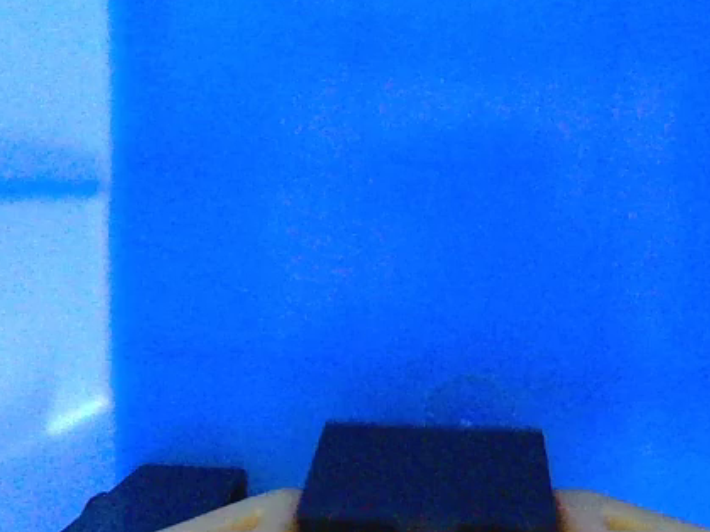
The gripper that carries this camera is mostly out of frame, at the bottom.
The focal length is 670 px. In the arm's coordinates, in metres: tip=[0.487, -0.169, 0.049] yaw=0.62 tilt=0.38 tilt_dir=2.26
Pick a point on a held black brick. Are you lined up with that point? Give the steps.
Held black brick: at (426, 485)
Spot straight below the gripper: (429, 526)
Error right in the picture ≈ 0.000 m
Error up in the picture ≈ 0.011 m
Picture right, in the arm's axes = (cos(yaw), sin(yaw)) = (cos(0.62), sin(0.62)) = (0.814, 0.581)
Picture up, in the arm's axes = (-sin(yaw), cos(yaw)) = (-0.581, 0.814)
Move = error right × picture right + error up × picture up = 0.000 × (0.814, 0.581) + 0.011 × (-0.581, 0.814) = (-0.006, 0.009) m
Goal = tip + move = (0.487, -0.169) + (-0.006, 0.009) = (0.481, -0.160) m
Distance to move = √((-0.006)² + 0.009²) = 0.011 m
Lined up (within 0.02 m)? 0.011 < 0.02, so yes
